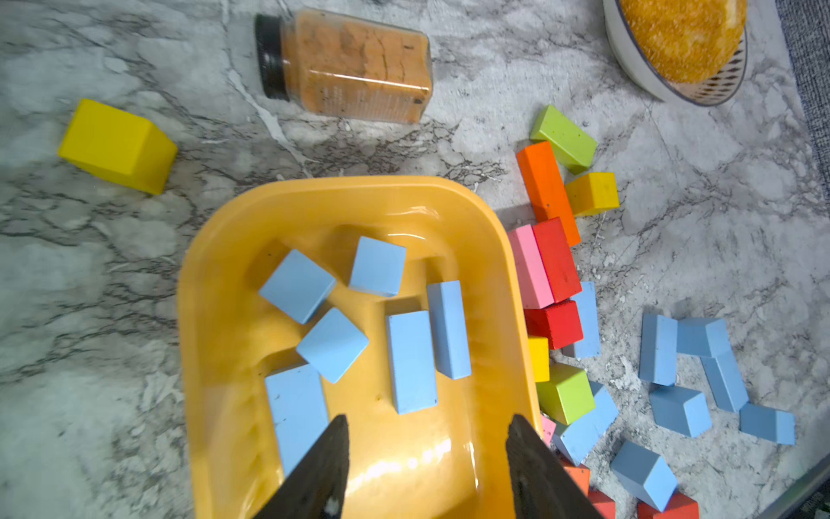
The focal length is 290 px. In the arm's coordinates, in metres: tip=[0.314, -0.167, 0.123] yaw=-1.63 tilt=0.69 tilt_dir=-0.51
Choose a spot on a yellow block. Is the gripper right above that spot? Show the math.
Yellow block: pixel (540, 357)
Where the gripper would land: (370, 366)
Offset right in the image ≈ 0.118 m
Offset up in the image ≈ 0.004 m
Image right, in the arm's axes = (cos(yaw), sin(yaw)) = (cos(-1.63), sin(-1.63)) = (-0.059, -0.998)
Image up, in the arm's axes = (-sin(yaw), cos(yaw)) = (0.998, -0.059)
Move = offset right * image right + offset up * image up = 0.118 * (-0.059, -0.998) + 0.004 * (0.998, -0.059) = (-0.003, -0.118) m
Target = tip + move = (0.314, -0.167) + (-0.003, -0.118) = (0.311, -0.285) m
Length of the move = sqrt((-0.003)^2 + (-0.118)^2) = 0.118 m
Lined up (within 0.02 m)? 0.118 >= 0.02, so no
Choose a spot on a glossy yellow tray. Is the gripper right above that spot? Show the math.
Glossy yellow tray: pixel (428, 458)
Where the gripper would land: (370, 366)
Offset right in the image ≈ 0.042 m
Offset up in the image ≈ -0.060 m
Image right, in the arm's axes = (cos(yaw), sin(yaw)) = (cos(-1.63), sin(-1.63)) = (-0.059, -0.998)
Image up, in the arm's axes = (-sin(yaw), cos(yaw)) = (0.998, -0.059)
Move = offset right * image right + offset up * image up = 0.042 * (-0.059, -0.998) + (-0.060) * (0.998, -0.059) = (-0.062, -0.038) m
Target = tip + move = (0.314, -0.167) + (-0.062, -0.038) = (0.252, -0.205) m
Length of the move = sqrt((-0.062)^2 + (-0.038)^2) = 0.073 m
Lined up (within 0.02 m)? 0.073 >= 0.02, so no
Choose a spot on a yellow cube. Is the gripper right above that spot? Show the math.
Yellow cube: pixel (592, 191)
Where the gripper would land: (370, 366)
Offset right in the image ≈ 0.177 m
Offset up in the image ≈ 0.127 m
Image right, in the arm's axes = (cos(yaw), sin(yaw)) = (cos(-1.63), sin(-1.63)) = (-0.059, -0.998)
Image up, in the arm's axes = (-sin(yaw), cos(yaw)) = (0.998, -0.059)
Move = offset right * image right + offset up * image up = 0.177 * (-0.059, -0.998) + 0.127 * (0.998, -0.059) = (0.116, -0.184) m
Target = tip + move = (0.314, -0.167) + (0.116, -0.184) = (0.430, -0.351) m
Length of the move = sqrt(0.116^2 + (-0.184)^2) = 0.218 m
Lined up (within 0.02 m)? 0.218 >= 0.02, so no
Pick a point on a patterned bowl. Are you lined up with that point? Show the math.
Patterned bowl: pixel (710, 92)
Where the gripper would land: (370, 366)
Offset right in the image ≈ 0.357 m
Offset up in the image ≈ 0.255 m
Image right, in the arm's axes = (cos(yaw), sin(yaw)) = (cos(-1.63), sin(-1.63)) = (-0.059, -0.998)
Image up, in the arm's axes = (-sin(yaw), cos(yaw)) = (0.998, -0.059)
Move = offset right * image right + offset up * image up = 0.357 * (-0.059, -0.998) + 0.255 * (0.998, -0.059) = (0.233, -0.371) m
Target = tip + move = (0.314, -0.167) + (0.233, -0.371) = (0.547, -0.538) m
Length of the move = sqrt(0.233^2 + (-0.371)^2) = 0.438 m
Lined up (within 0.02 m)? 0.438 >= 0.02, so no
